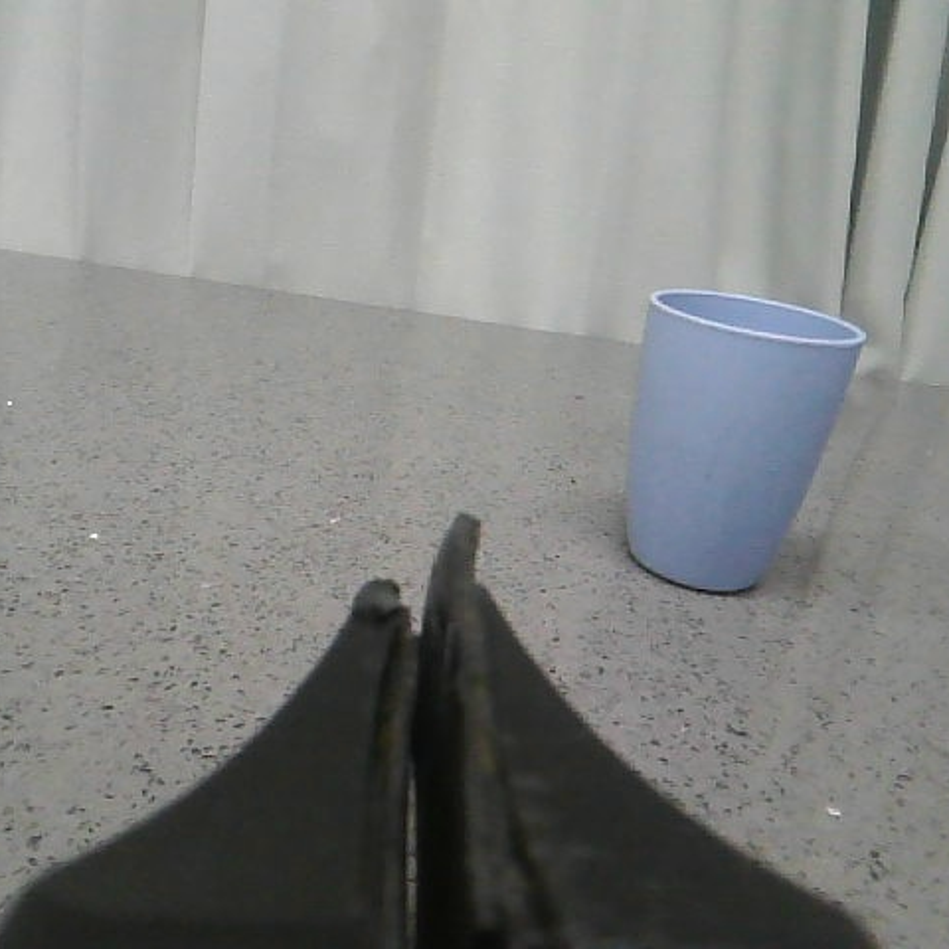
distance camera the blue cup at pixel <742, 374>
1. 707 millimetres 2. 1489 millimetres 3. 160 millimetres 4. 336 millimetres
4. 336 millimetres
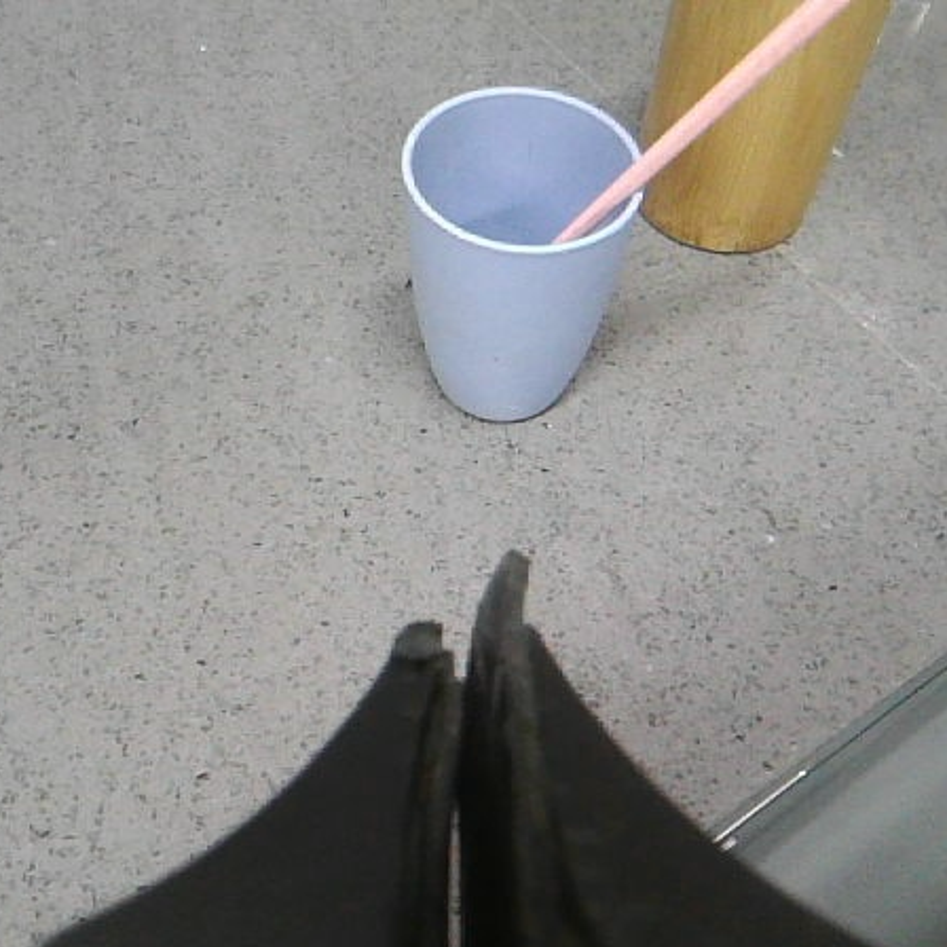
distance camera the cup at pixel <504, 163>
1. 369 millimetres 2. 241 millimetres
1. 369 millimetres
